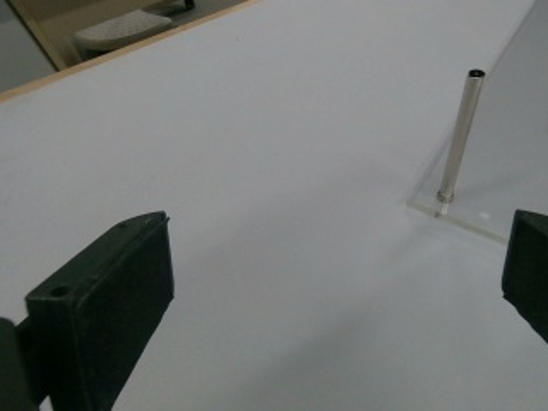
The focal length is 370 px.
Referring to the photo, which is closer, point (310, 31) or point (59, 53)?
point (310, 31)

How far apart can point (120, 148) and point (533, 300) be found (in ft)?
0.81

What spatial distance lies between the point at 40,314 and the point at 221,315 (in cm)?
10.7

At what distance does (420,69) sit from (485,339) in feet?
0.61

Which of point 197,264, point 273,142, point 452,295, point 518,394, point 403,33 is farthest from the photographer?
point 403,33

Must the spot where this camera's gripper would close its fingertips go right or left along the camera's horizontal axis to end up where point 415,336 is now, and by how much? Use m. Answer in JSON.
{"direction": "right", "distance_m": 0.038}

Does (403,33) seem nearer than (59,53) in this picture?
Yes

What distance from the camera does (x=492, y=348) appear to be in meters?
0.13

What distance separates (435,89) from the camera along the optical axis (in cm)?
23.3

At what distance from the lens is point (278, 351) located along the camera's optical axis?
149 mm

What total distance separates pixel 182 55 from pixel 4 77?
3.750ft

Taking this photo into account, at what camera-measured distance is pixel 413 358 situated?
0.448 feet

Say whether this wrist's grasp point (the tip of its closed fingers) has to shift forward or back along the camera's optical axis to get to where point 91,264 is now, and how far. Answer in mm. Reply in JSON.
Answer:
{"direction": "back", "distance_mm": 41}

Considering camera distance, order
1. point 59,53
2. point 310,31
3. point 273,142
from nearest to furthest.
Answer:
point 273,142 < point 310,31 < point 59,53

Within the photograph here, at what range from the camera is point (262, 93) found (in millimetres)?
267

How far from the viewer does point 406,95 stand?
0.773 feet

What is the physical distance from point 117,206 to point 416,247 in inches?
6.56

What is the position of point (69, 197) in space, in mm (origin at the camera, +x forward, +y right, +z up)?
(235, -125, 5)

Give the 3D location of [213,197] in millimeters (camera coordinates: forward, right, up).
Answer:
(211, -34, 4)

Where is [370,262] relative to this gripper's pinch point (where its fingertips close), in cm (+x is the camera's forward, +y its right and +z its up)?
(5.3, 2.7, -1.8)

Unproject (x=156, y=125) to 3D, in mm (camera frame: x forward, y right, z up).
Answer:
(266, -82, 56)

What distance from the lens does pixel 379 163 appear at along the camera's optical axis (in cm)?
20.2

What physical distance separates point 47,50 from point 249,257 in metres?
1.32

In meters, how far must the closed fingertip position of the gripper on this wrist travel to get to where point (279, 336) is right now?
0.06

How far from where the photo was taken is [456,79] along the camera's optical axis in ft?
0.77

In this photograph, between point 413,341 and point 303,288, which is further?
point 303,288

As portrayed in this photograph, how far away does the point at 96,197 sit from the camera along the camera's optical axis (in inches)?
9.05
